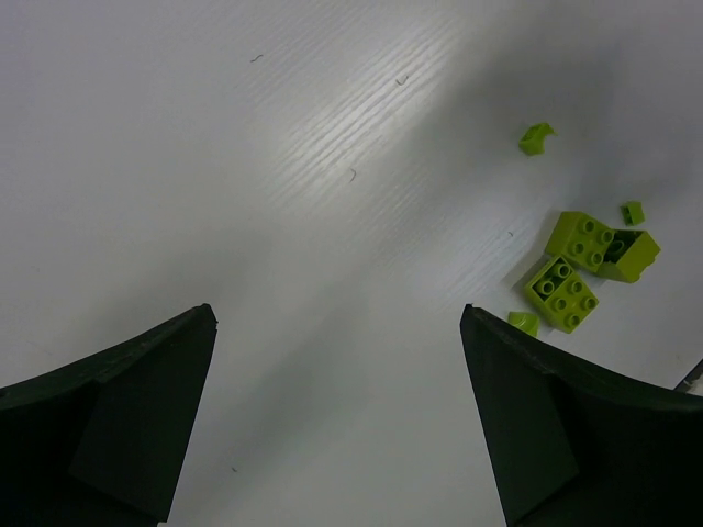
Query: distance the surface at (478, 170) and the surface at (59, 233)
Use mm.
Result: 256 millimeters
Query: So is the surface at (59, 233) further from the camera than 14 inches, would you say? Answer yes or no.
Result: No
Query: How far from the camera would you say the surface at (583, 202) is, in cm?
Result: 30.4 centimeters
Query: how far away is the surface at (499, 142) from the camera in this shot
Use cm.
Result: 28.6 centimeters
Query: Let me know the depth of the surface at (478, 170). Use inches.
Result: 11.2 inches
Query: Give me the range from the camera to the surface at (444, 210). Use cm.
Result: 28.4 centimeters
